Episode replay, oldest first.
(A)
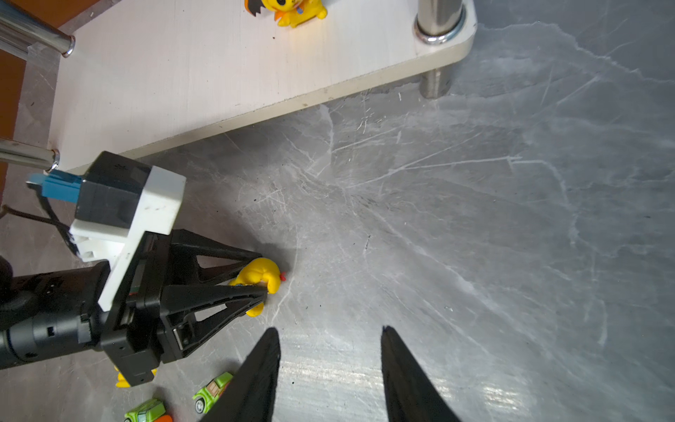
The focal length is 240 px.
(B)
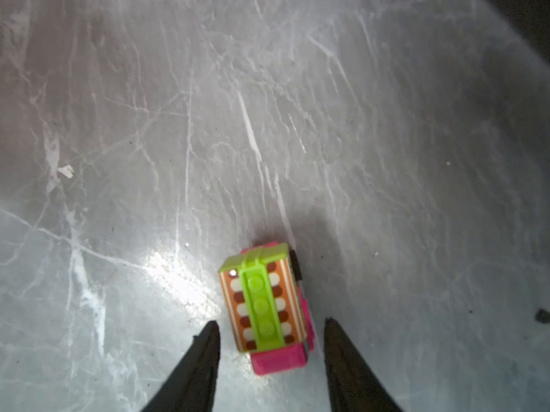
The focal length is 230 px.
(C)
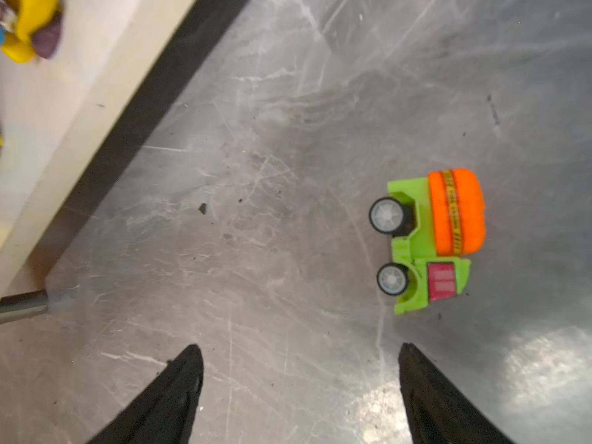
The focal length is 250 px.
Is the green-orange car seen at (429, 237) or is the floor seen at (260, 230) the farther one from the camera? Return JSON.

{"result": "floor"}

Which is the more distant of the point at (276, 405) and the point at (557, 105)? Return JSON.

{"result": "point at (276, 405)"}

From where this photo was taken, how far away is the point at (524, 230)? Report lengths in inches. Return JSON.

{"result_in": 3.8}

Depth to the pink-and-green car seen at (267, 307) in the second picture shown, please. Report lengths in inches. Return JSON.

{"result_in": 3.4}

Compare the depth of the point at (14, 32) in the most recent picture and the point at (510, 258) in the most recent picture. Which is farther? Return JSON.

{"result": "point at (14, 32) in the most recent picture"}

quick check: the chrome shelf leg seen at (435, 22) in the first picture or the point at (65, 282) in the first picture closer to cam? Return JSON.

{"result": "chrome shelf leg seen at (435, 22) in the first picture"}

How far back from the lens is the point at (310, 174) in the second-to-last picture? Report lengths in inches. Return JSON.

{"result_in": 4.3}

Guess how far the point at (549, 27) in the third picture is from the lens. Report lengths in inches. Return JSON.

{"result_in": 3.6}

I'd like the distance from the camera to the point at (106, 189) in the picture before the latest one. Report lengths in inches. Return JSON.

{"result_in": 4.4}

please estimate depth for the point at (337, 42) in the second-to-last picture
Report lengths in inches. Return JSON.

{"result_in": 4.2}

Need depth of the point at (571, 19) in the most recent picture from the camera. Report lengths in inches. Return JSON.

{"result_in": 3.5}

